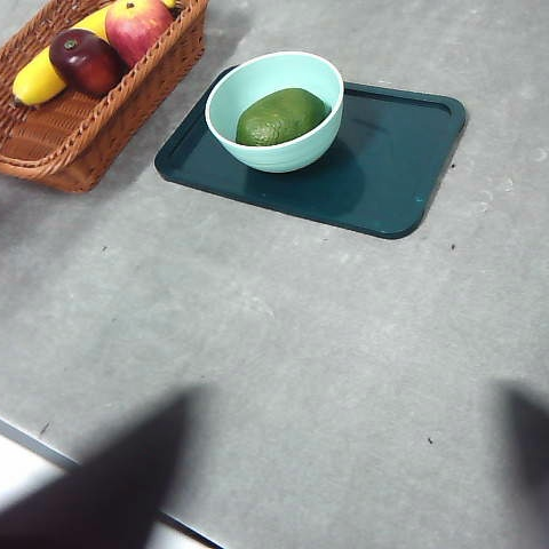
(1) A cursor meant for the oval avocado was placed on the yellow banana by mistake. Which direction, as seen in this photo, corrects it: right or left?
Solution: right
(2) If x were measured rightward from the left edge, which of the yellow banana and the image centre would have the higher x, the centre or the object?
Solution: the centre
